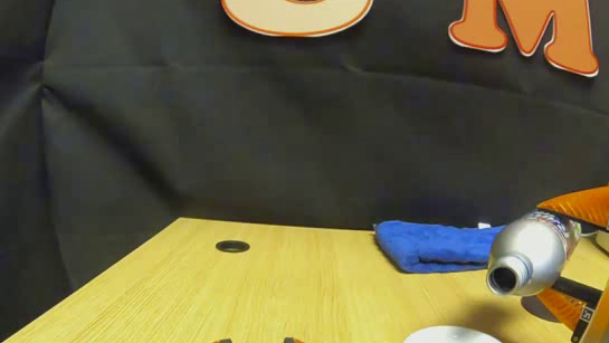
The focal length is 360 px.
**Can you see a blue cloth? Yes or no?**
yes

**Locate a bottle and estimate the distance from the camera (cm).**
<529, 254>, 21.8 cm

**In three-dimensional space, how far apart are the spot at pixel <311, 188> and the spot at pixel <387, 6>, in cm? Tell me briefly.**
Straight line: 41.2 cm.

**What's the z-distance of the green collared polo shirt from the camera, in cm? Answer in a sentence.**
I'd need a view that shows the green collared polo shirt, and this one doesn't.

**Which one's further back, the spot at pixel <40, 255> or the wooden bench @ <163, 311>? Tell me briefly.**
The spot at pixel <40, 255>, I'd say.

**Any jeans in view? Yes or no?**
no

